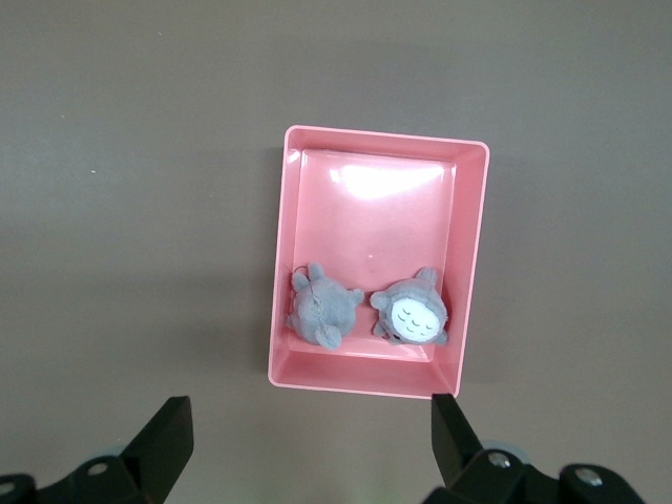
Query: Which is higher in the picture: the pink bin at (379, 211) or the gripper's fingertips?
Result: The pink bin at (379, 211).
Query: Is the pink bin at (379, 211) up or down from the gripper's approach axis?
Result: Up.
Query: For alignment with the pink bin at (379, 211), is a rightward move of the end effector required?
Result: yes
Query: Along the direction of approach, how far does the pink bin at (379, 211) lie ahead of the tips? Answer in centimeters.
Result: Approx. 42.4 cm.
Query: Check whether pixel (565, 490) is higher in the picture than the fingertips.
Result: No.
